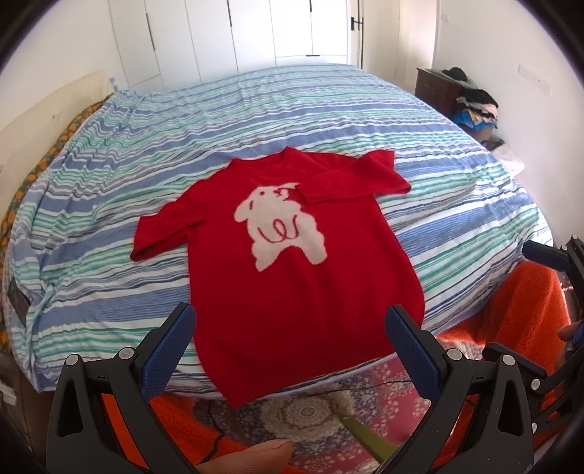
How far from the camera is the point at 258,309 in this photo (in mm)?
290

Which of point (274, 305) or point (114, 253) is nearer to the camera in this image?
point (274, 305)

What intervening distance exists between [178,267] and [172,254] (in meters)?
0.035

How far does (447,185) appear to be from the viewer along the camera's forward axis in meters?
0.431

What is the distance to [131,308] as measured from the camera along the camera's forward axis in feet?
0.983

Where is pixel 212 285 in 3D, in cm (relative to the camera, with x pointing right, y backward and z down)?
(-11.3, -31.4, 6.6)

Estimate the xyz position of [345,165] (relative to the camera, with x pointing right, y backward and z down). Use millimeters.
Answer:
(128, -482, -171)

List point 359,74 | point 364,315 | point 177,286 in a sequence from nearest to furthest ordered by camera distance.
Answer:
1. point 364,315
2. point 177,286
3. point 359,74

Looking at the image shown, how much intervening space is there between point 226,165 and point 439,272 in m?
0.521

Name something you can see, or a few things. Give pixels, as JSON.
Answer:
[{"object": "white walls", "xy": [511, 44]}]

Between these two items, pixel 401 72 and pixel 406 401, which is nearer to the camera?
pixel 406 401

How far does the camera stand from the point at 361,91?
0.838 meters

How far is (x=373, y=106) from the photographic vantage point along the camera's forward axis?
0.718 metres

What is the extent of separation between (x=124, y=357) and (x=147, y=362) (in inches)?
0.42

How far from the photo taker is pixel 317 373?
0.251 m

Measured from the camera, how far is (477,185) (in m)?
0.412

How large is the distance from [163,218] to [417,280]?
0.466 m

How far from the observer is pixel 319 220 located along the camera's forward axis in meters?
0.378
